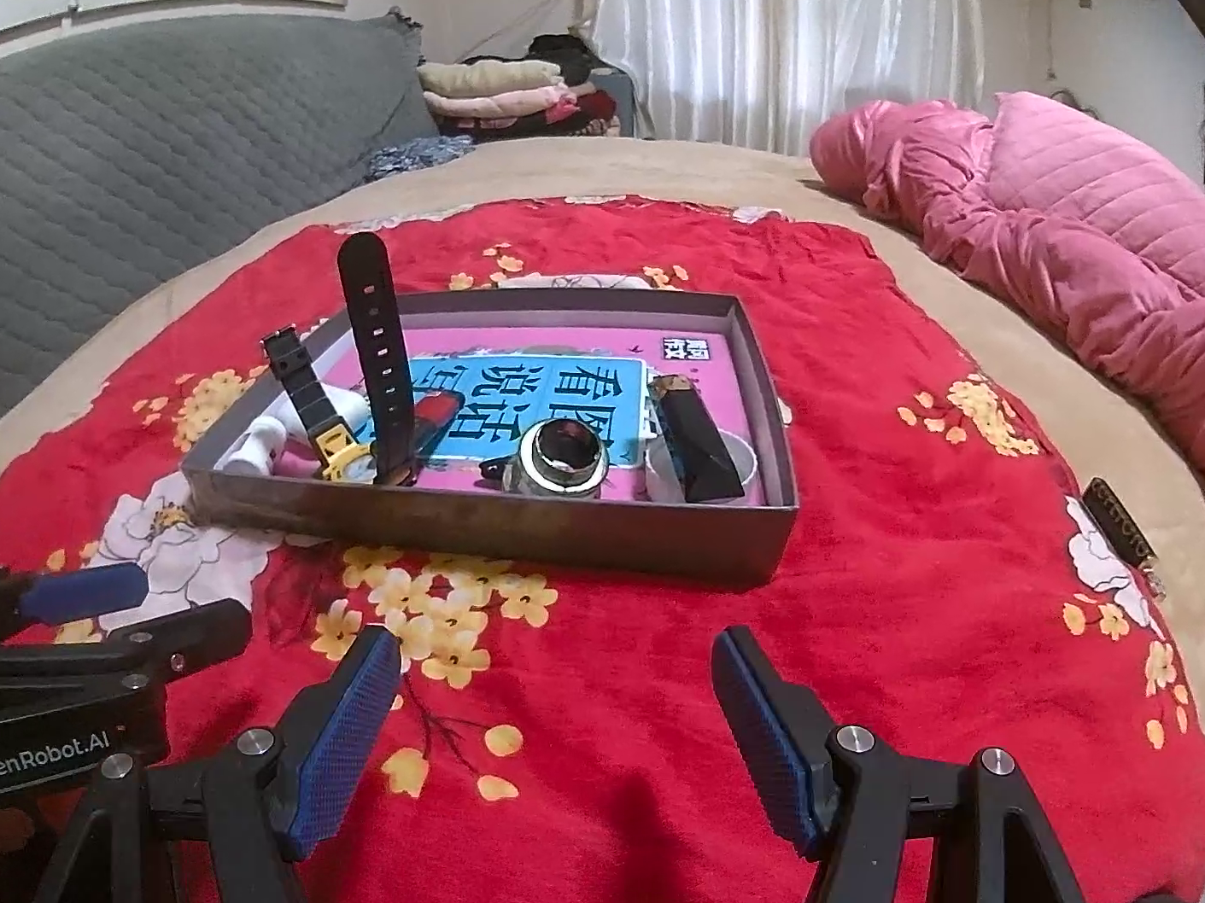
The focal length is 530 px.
If this image were split down the middle into two tiles, which tile would hold the yellow watch, right or left?
left
Of the two upright gridlines in a rule-of-thirds overlay, which one, right or left, is more distant from the yellow watch?
right
